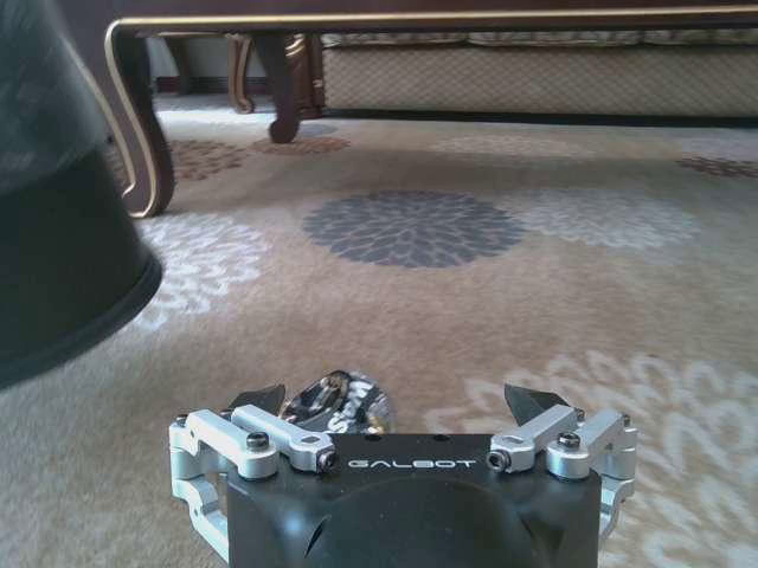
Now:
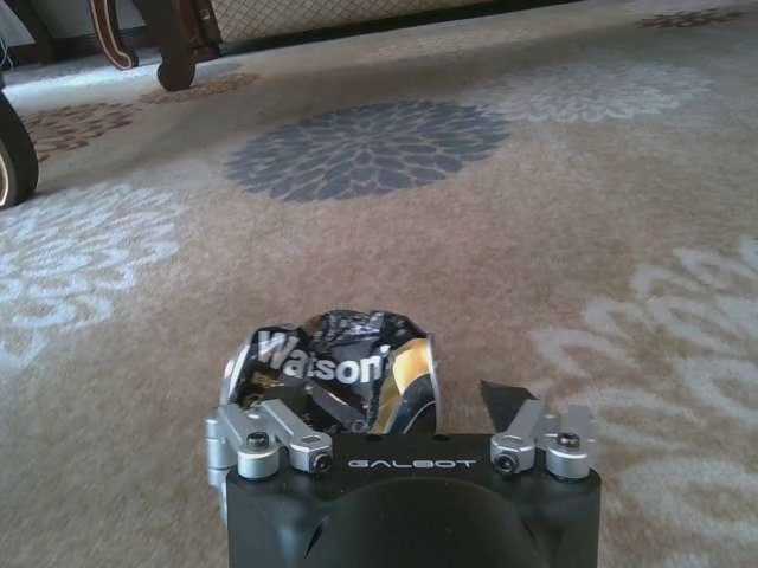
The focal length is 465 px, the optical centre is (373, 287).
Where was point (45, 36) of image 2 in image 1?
[187, 71]
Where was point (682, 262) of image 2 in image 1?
[588, 359]
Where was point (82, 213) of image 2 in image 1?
[197, 234]
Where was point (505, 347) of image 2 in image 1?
[447, 384]
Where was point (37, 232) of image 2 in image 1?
[165, 242]
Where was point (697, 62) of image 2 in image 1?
[701, 210]
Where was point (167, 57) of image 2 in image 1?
[280, 116]
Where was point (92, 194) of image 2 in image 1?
[206, 221]
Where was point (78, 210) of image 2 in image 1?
[195, 231]
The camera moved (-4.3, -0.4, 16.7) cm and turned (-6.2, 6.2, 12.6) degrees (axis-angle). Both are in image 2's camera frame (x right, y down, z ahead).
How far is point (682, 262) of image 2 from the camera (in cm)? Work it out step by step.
Match in image 1: (588, 359)
Lens distortion: small
Without the rotation = (588, 359) rotated by (6.2, -6.2, -12.6) degrees = (533, 266)
Shift in x = 533 - 682 = -149 px
Pixels from centre = 533 - 373 = 160 px
Depth = (focal length × move right - pixels from centre × move ahead) / shift = (465 × (-4.3) - 160 × 16.7) / (-149) = (-1999.5 - 2672) / (-149) = -4671.5 / (-149) = 31.4 cm
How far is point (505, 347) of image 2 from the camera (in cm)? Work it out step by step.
Match in image 1: (447, 384)
Lens distortion: small
Without the rotation = (447, 384) rotated by (6.2, -6.2, -12.6) degrees = (409, 319)
Shift in x = 409 - 505 = -96 px
Pixels from centre = 409 - 373 = 36 px
Depth = (focal length × move right - pixels from centre × move ahead) / shift = (465 × (-4.3) - 36 × 16.7) / (-96) = (-1999.5 - 601.2) / (-96) = -2600.7 / (-96) = 27.1 cm
